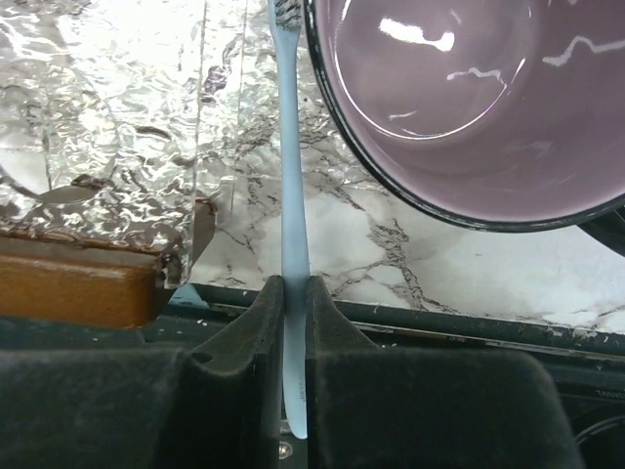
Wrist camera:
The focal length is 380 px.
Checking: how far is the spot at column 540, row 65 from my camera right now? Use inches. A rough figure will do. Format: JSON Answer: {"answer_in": 5}
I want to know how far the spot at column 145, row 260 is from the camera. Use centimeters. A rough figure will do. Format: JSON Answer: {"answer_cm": 10}
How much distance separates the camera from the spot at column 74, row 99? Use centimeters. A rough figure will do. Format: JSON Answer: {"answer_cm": 16}
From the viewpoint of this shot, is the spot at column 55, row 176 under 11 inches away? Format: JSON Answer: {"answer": true}
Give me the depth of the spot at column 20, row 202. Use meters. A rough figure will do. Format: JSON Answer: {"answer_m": 0.10}
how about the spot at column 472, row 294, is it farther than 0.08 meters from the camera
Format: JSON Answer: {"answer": true}
